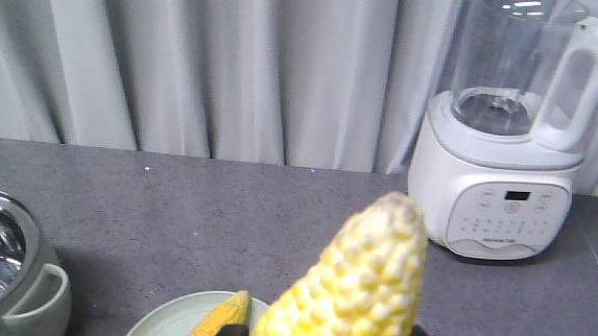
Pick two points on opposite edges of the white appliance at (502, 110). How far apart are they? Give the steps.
True span ≈ 22.6 cm
Edge pixels: (437, 88), (588, 139)
Apparent span = √((588 - 437)² + (139 - 88)²) = 159 px
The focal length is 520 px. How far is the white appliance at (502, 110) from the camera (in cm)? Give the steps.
Depth = focal length · true span / apparent span = 520 · 22.6 / 159 = 73.9 cm
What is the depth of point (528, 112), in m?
0.68
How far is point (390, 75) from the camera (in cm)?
78.1
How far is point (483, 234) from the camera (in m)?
0.69
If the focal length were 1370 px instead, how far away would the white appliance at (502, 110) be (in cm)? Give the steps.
Depth = focal length · true span / apparent span = 1370 · 22.6 / 159 = 194.7 cm
